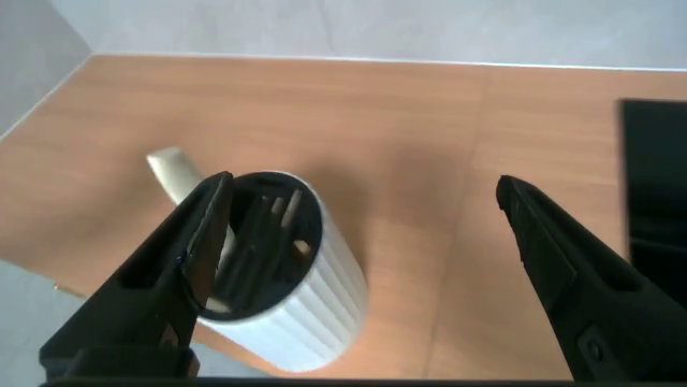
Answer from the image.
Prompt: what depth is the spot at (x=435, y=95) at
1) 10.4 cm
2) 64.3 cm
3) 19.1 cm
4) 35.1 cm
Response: 2) 64.3 cm

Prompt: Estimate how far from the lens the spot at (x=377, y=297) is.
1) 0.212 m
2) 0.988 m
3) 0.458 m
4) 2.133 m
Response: 3) 0.458 m

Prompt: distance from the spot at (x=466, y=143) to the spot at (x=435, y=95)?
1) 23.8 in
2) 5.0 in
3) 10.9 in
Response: 2) 5.0 in

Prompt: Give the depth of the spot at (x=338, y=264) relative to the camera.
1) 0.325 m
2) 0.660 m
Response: 1) 0.325 m

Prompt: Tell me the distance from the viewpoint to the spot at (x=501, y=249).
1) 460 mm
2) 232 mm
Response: 1) 460 mm

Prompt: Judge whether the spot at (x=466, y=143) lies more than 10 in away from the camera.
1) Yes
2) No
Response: 1) Yes

